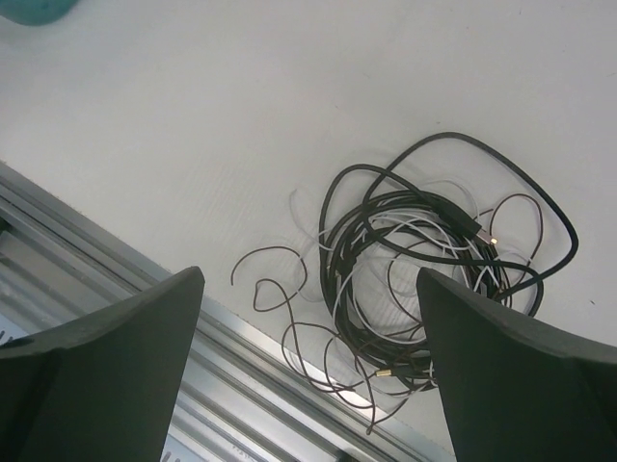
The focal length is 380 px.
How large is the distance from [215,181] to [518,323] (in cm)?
33.0

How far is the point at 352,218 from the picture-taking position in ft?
1.169

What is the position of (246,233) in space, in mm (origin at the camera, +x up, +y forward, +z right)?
(3, 368, -62)

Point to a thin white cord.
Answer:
(415, 222)

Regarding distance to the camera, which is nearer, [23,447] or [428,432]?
[23,447]

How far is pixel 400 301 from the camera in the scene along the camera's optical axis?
34.7 centimetres

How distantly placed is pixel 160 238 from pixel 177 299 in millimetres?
275

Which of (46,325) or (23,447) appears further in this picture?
(46,325)

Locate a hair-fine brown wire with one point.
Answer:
(273, 247)

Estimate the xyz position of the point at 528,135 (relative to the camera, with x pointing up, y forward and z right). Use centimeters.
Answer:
(9.6, 35.3, 20.7)

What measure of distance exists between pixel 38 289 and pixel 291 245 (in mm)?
267

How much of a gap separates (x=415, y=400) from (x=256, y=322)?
0.163m

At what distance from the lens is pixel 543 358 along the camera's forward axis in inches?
2.70

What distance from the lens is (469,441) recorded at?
0.329 ft

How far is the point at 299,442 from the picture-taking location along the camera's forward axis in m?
0.345

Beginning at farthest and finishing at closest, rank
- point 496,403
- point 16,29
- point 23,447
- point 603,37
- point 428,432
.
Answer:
point 16,29 → point 603,37 → point 428,432 → point 496,403 → point 23,447

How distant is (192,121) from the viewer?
38.5 centimetres

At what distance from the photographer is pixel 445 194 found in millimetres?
353

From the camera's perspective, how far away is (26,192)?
39.7 cm
